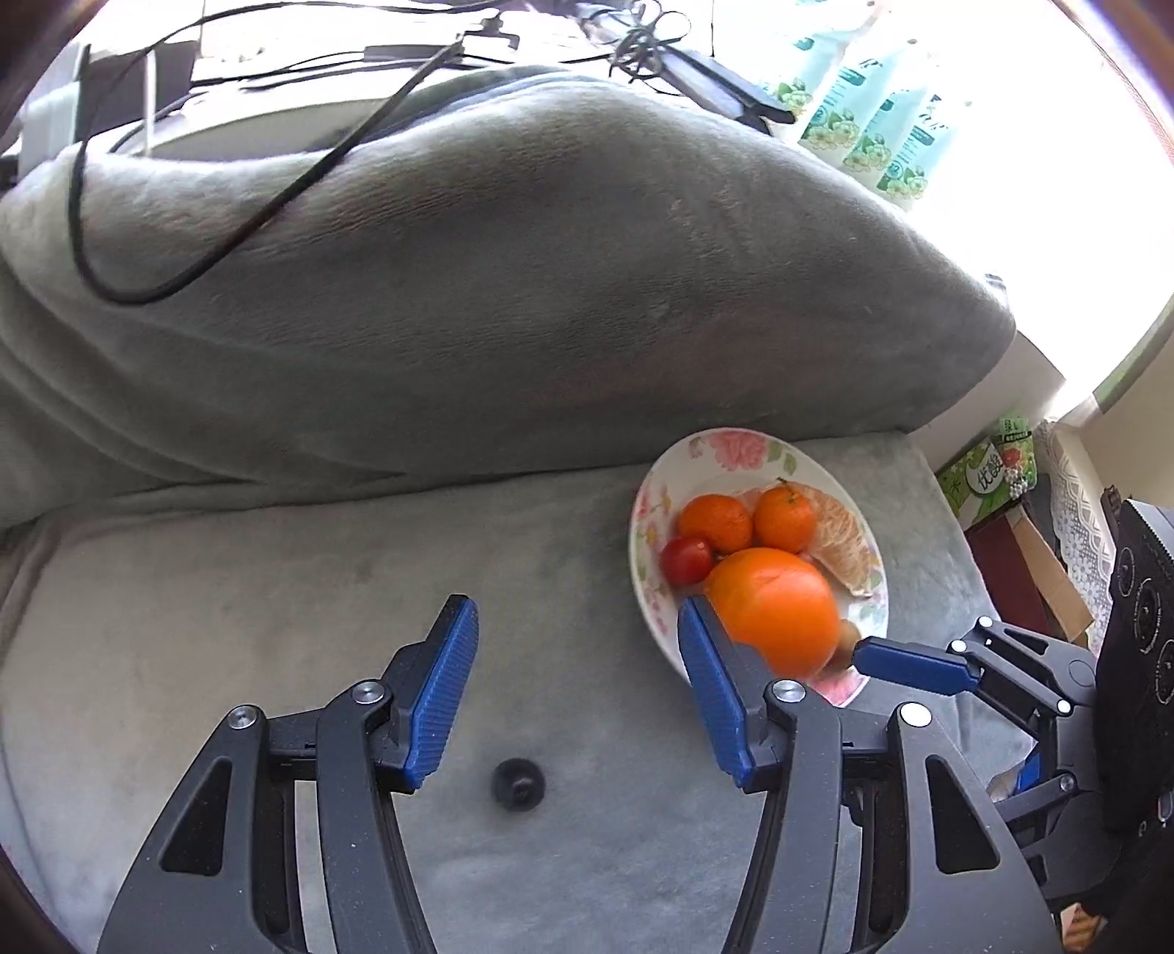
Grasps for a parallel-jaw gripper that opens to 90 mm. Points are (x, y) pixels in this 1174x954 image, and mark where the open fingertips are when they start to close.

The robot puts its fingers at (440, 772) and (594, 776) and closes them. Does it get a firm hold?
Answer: Yes

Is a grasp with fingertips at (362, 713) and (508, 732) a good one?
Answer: No

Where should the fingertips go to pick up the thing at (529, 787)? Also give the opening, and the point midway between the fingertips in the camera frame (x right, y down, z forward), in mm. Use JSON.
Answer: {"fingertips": [[481, 815], [555, 750]], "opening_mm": 45, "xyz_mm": [-25, 128, 163]}

